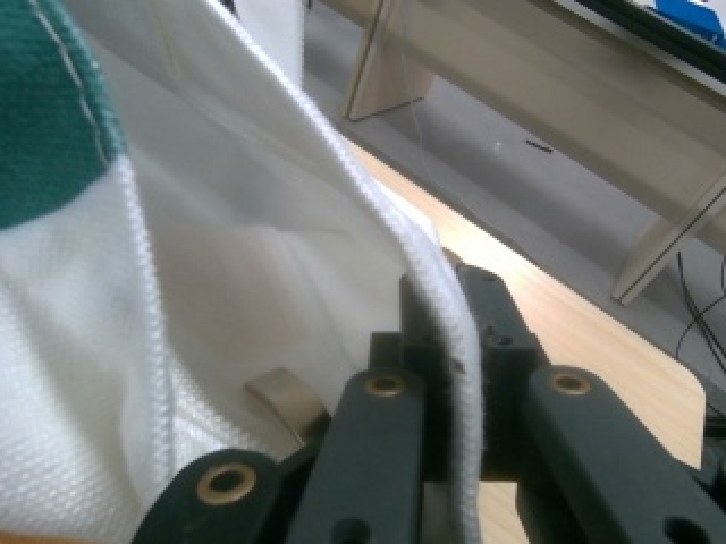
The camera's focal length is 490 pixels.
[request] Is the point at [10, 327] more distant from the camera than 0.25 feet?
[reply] Yes.
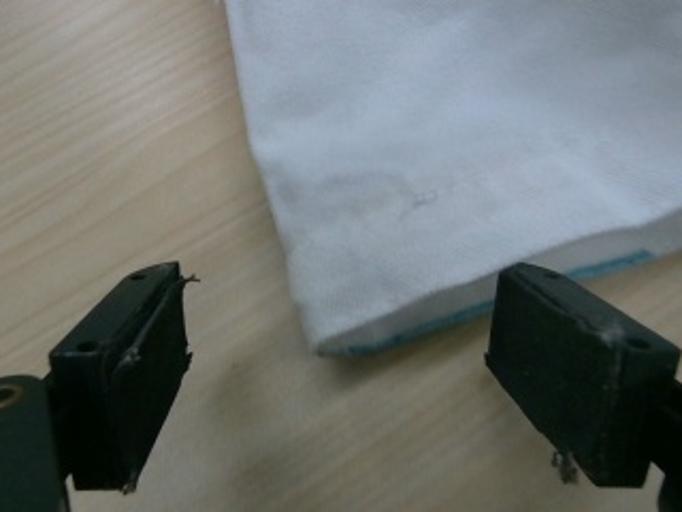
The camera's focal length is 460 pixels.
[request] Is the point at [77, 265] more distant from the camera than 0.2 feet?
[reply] Yes.
